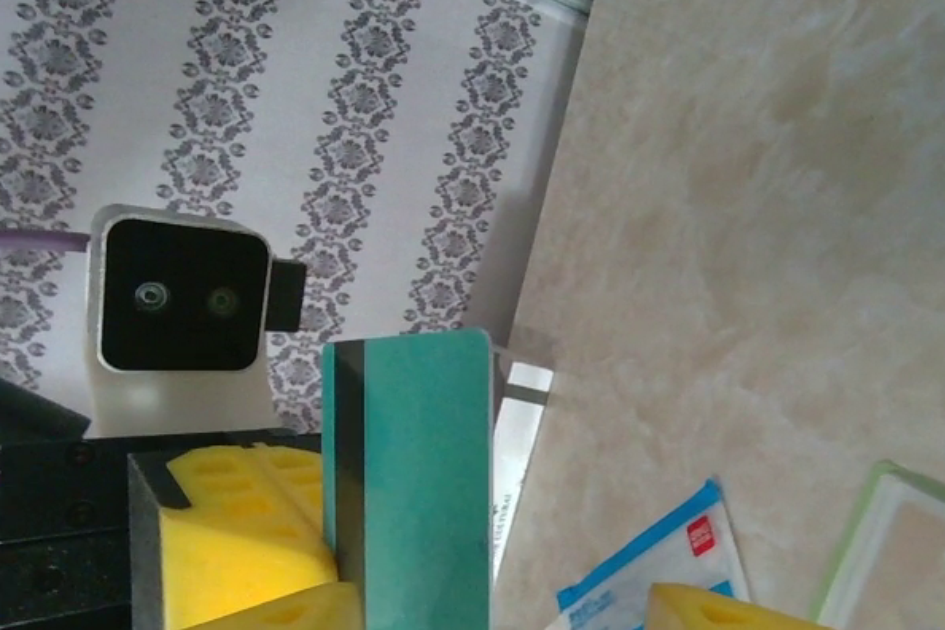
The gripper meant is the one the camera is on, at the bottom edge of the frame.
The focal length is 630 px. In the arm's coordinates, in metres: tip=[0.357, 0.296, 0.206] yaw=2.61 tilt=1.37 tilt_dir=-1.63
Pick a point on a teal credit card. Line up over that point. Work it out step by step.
Teal credit card: at (414, 530)
Where the gripper would land: (505, 615)
Gap right in the picture ~ 0.001 m
Gap up in the picture ~ 0.010 m
Picture right, in the arm's axes = (cos(yaw), sin(yaw)) = (cos(2.61), sin(2.61)) = (-0.862, 0.507)
Picture up, in the arm's axes = (-sin(yaw), cos(yaw)) = (-0.507, -0.862)
Move = gap right * picture right + gap up * picture up = 0.001 * (-0.862, 0.507) + 0.010 * (-0.507, -0.862) = (-0.006, -0.008) m
New position = tip + move = (0.357, 0.296) + (-0.006, -0.008) = (0.351, 0.288) m
Distance to move = sqrt((-0.006)**2 + (-0.008)**2) = 0.010 m
Lined up before the move (within 0.02 m)? 0.010 < 0.02, so yes
